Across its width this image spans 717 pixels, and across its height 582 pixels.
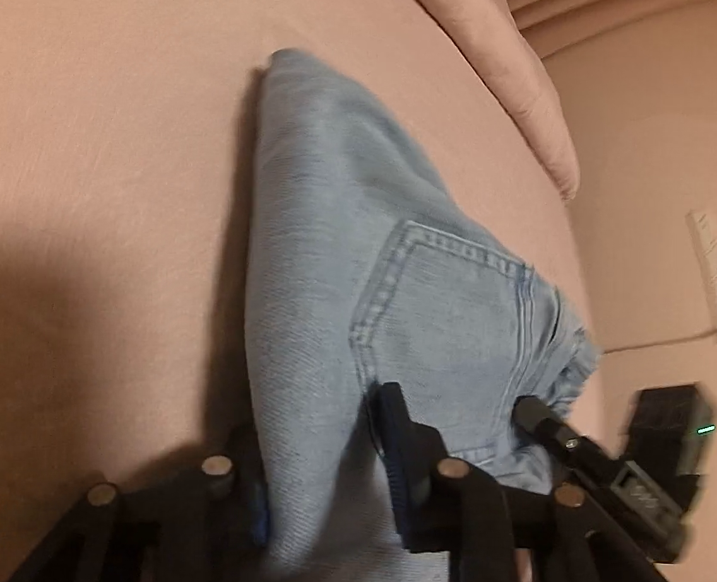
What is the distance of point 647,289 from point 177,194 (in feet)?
4.128

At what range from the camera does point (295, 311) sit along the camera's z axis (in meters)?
0.106

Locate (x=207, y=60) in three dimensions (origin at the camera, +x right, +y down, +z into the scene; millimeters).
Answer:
(-61, -96, 131)

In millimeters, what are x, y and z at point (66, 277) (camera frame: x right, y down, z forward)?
(-74, -4, 78)

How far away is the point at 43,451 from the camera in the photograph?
0.063m

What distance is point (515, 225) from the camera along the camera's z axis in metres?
0.411

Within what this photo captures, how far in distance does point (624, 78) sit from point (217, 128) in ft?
5.057

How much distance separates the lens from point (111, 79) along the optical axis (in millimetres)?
96

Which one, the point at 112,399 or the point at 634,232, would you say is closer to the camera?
the point at 112,399

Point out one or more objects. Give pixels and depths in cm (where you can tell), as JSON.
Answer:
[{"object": "pink bed sheet", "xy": [25, 106]}, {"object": "rolled pink blanket", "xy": [467, 11], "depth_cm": 39.5}]

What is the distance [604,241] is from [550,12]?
86.7cm

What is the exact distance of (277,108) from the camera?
0.133m

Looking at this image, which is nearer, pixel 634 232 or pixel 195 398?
pixel 195 398

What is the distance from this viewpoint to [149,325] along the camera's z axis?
0.306ft

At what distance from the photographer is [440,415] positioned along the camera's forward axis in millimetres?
152

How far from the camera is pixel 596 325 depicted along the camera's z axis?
1.045 m

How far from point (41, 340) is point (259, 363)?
0.193 feet
